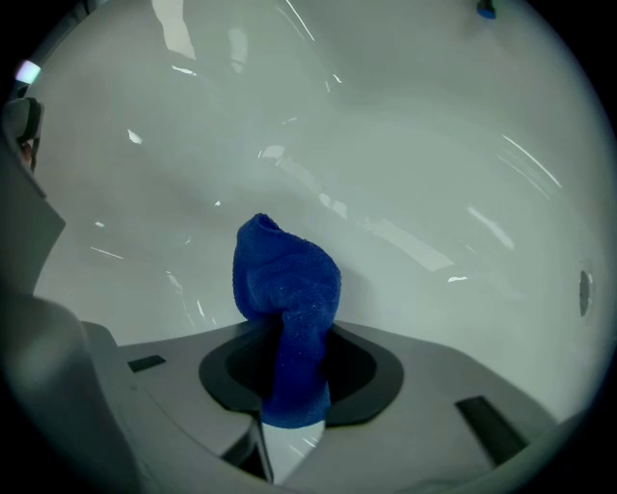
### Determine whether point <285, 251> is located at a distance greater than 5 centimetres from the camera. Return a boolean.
true

